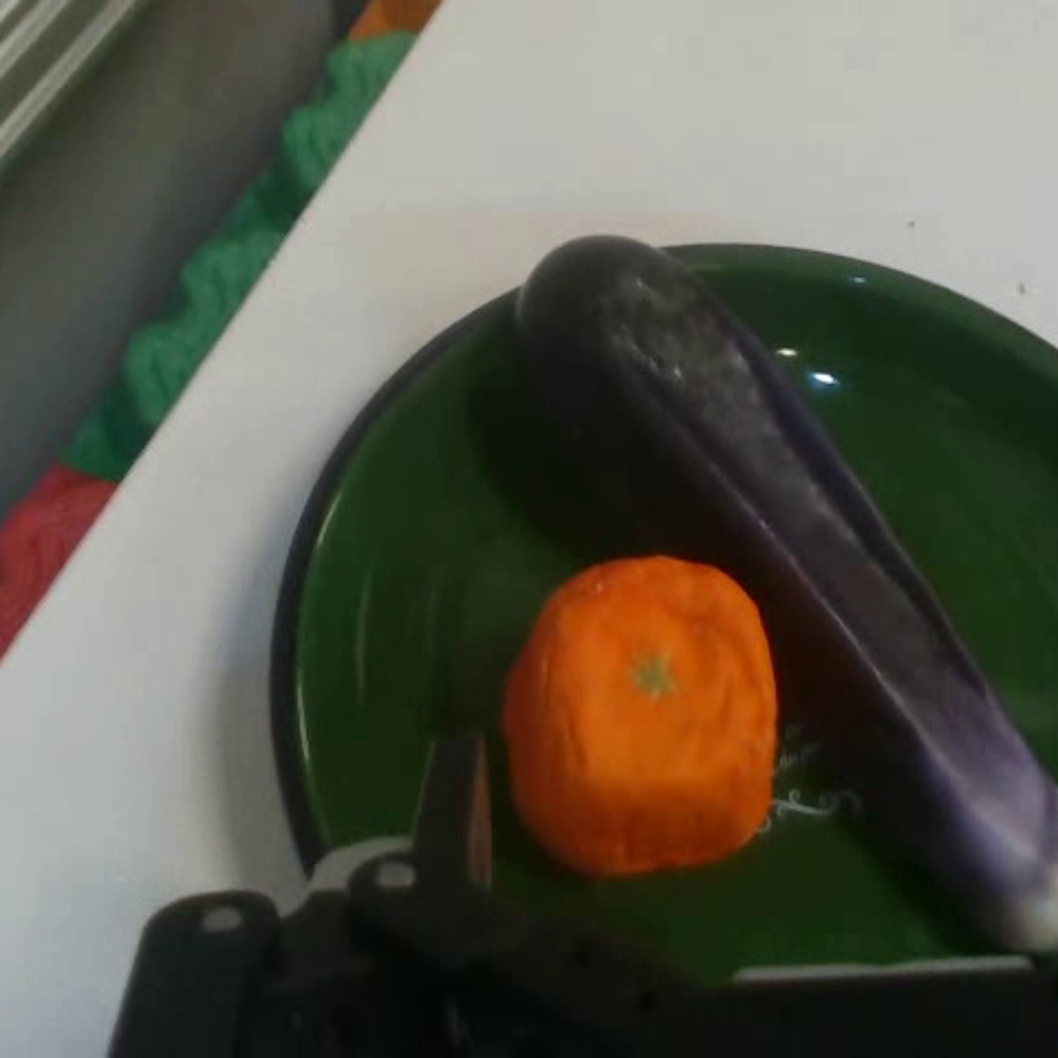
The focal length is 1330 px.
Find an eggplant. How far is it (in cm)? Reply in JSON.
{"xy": [814, 541], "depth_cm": 28.8}
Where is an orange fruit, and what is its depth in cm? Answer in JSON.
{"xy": [642, 710], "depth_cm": 25.7}
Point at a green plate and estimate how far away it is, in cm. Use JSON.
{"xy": [375, 596], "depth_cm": 30.0}
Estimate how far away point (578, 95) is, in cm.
40.5
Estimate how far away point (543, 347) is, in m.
0.304
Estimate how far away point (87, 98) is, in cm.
54.3
